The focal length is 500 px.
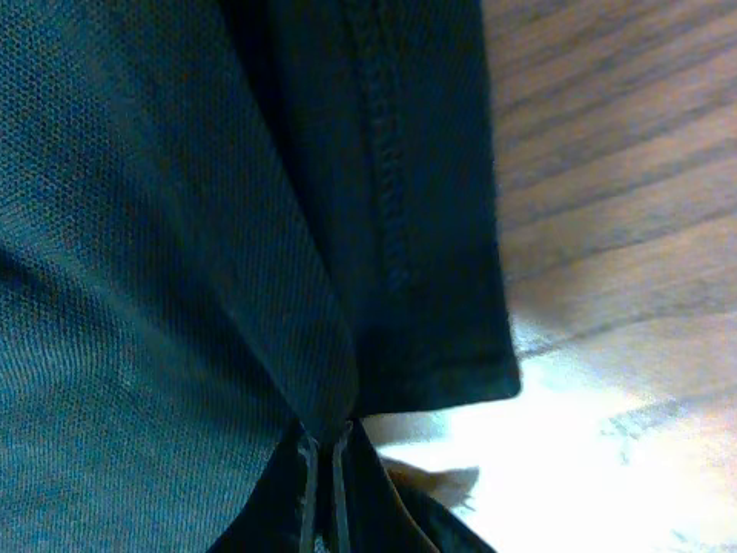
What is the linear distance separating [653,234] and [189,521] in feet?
0.347

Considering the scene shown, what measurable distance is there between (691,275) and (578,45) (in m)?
0.041

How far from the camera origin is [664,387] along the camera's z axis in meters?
0.091

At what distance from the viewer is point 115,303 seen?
0.087 m

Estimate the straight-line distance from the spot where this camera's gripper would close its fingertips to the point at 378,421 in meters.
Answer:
0.012

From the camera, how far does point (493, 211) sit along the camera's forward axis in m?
0.081

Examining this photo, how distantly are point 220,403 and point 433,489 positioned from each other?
4.7 centimetres

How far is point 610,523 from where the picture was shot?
0.337ft

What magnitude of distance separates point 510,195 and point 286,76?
0.040m

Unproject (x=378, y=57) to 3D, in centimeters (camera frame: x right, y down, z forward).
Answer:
(0.1, -3.2, 7.3)

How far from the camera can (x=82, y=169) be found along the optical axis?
79 millimetres

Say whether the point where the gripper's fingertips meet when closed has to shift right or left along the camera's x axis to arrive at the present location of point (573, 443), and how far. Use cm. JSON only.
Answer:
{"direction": "right", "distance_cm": 4.6}

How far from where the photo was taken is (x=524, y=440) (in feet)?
0.318

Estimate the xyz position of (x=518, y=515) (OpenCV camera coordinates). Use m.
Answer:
(0.030, 0.048, 0.104)

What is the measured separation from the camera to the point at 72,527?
10.9 centimetres

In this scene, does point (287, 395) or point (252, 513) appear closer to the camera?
point (252, 513)

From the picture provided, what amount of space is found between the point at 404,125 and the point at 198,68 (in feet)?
0.106

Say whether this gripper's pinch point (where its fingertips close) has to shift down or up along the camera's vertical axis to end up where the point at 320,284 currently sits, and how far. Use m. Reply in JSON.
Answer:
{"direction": "up", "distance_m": 0.033}

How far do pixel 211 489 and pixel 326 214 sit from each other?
6.4 centimetres

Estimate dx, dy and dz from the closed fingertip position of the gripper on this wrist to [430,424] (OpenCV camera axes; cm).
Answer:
(2.0, -0.6, 0.2)

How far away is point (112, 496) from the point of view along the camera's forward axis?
0.104 metres

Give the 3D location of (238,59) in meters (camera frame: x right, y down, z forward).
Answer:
(-0.020, -0.033, 0.074)

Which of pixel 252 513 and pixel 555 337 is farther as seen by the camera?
pixel 555 337

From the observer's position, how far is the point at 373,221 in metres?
0.082

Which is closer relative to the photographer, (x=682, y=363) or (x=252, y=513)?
(x=252, y=513)
